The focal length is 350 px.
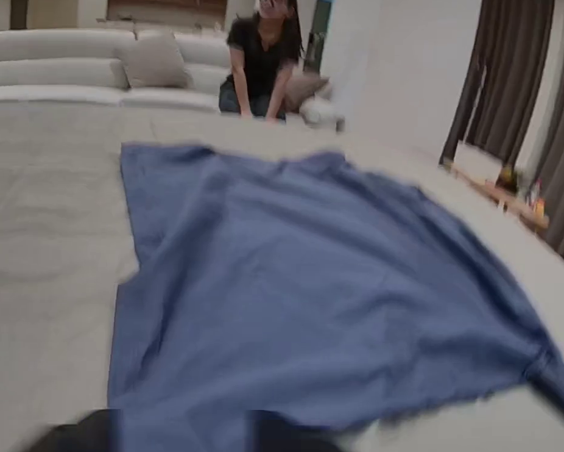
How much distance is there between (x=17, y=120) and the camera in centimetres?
60.9

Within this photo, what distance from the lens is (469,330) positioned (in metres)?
0.34

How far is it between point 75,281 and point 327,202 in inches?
14.99

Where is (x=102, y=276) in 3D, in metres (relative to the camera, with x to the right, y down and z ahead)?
(-0.154, 0.042, 0.269)

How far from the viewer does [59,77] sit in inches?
75.03

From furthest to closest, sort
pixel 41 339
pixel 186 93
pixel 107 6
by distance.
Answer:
pixel 107 6, pixel 186 93, pixel 41 339

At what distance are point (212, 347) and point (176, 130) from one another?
2.030 ft

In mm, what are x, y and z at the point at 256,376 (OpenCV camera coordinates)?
(-14, 103, 225)

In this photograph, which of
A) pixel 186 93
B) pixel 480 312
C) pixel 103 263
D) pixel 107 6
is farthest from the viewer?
pixel 107 6

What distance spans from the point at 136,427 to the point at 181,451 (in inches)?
1.22

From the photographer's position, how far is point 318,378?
238 mm

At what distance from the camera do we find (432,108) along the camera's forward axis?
2187 mm

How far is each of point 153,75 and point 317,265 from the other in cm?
216.2

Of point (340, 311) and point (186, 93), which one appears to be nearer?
point (340, 311)

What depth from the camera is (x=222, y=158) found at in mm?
590

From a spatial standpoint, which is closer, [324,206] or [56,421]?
[56,421]

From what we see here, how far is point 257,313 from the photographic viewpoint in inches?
11.29

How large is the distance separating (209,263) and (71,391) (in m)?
0.18

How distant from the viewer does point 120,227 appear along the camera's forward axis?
339 millimetres

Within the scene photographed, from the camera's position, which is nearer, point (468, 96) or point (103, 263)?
point (103, 263)

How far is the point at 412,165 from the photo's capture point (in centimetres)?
114.0

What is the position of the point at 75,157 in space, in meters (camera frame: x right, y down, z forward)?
(-0.320, -0.119, 0.478)

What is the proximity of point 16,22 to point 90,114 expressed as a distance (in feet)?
22.67
